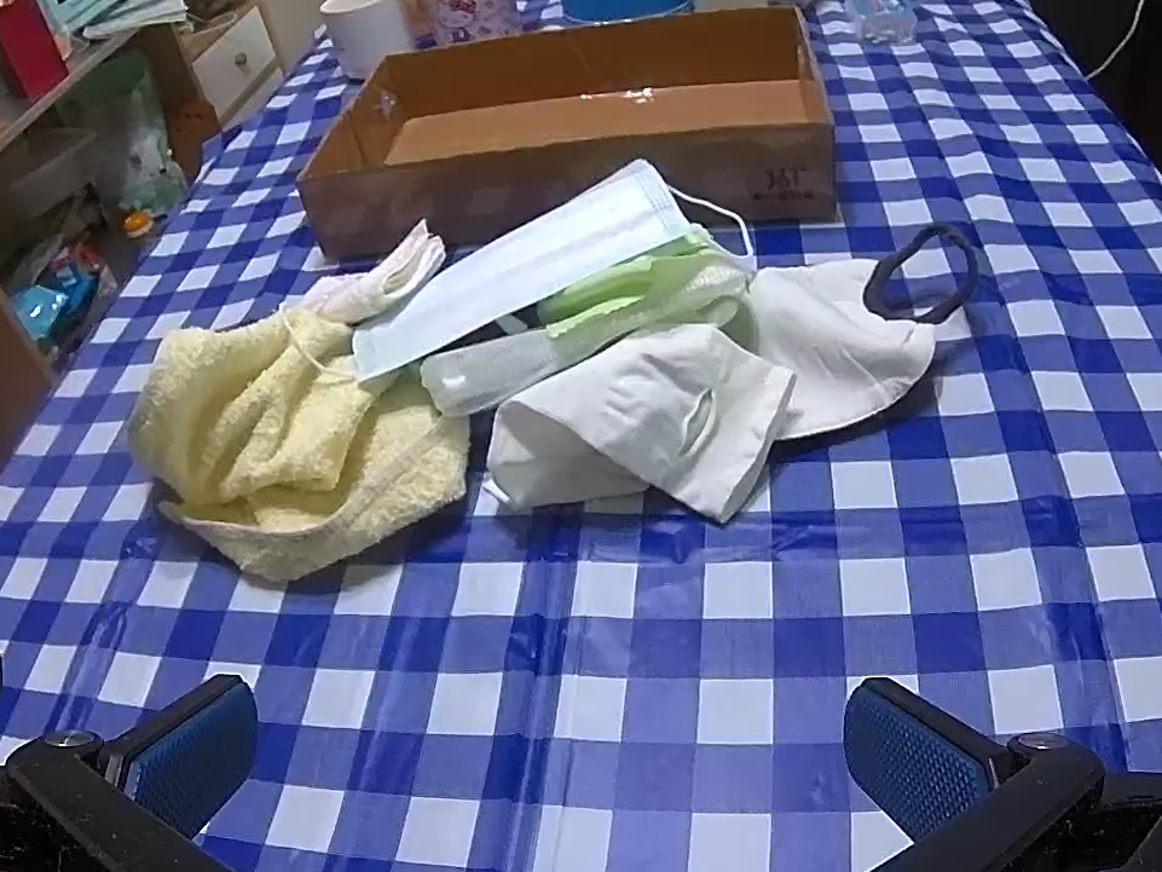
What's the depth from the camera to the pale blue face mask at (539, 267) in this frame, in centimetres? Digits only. 42.4
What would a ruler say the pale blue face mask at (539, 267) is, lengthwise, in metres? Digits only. 0.177
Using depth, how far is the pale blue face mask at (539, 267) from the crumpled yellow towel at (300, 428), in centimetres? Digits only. 13.7
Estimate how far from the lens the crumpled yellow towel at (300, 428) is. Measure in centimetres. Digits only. 41.5
